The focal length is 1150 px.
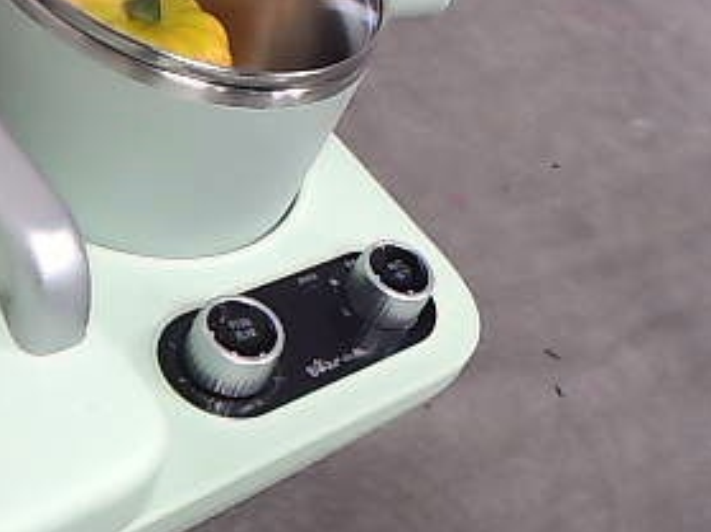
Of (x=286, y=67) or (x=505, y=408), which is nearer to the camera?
(x=286, y=67)

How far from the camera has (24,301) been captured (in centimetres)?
34.1

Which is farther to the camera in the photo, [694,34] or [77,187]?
[694,34]

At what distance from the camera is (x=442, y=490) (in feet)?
1.633

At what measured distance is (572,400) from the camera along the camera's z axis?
56.9 centimetres

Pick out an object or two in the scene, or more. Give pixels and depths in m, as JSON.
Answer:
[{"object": "glossy yellow-orange ribbed pumpkin", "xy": [143, 8], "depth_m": 0.419}, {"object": "steamer", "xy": [138, 131], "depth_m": 0.395}]

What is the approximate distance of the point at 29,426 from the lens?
334 mm

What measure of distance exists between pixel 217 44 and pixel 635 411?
0.288m

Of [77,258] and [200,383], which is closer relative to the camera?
[77,258]

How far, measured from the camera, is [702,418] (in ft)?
1.969

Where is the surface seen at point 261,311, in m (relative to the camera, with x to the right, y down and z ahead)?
(-0.034, 0.017, 0.416)

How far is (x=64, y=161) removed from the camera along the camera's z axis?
1.344 ft

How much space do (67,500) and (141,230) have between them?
0.131 meters

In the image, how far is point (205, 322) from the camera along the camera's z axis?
40.4 cm

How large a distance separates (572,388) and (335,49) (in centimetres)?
22.4

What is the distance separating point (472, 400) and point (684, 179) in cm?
28.8

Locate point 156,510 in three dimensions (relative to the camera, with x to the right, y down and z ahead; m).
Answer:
(-0.065, 0.079, 0.369)

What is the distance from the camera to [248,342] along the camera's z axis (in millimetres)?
410
